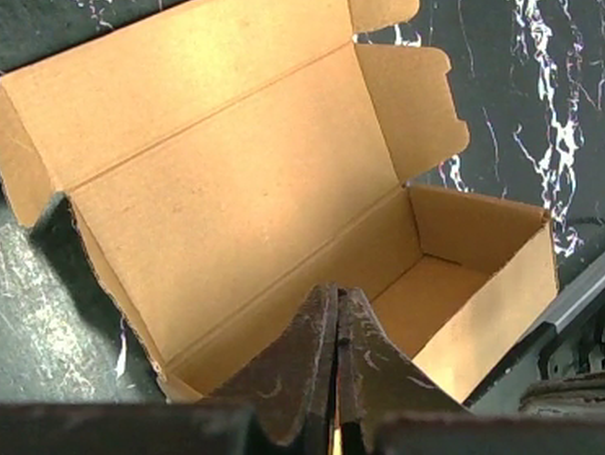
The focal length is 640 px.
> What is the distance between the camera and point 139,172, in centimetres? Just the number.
27.9
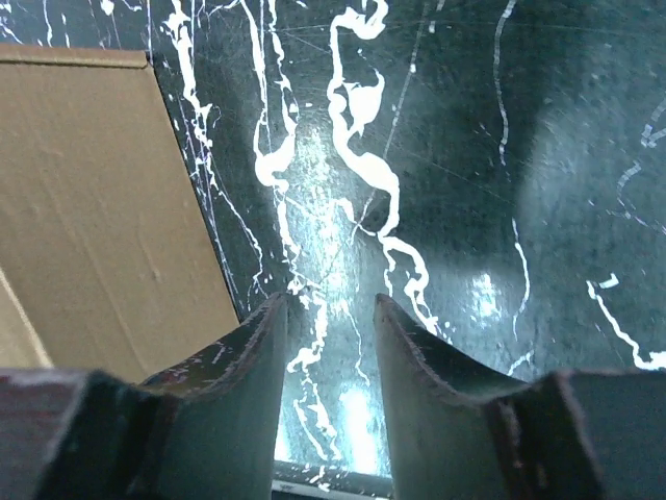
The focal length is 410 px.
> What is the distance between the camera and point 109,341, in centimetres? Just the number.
14.9
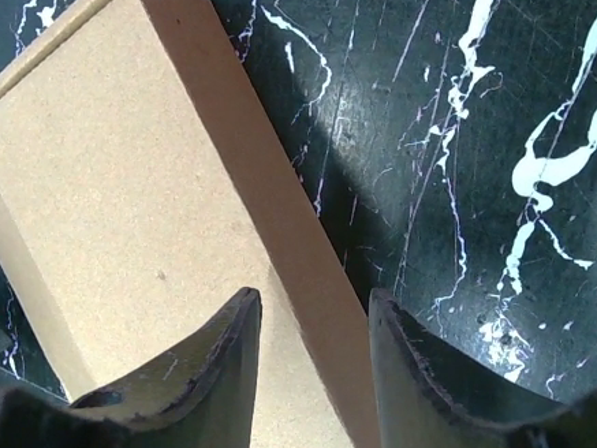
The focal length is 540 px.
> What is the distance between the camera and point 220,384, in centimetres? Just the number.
9.0
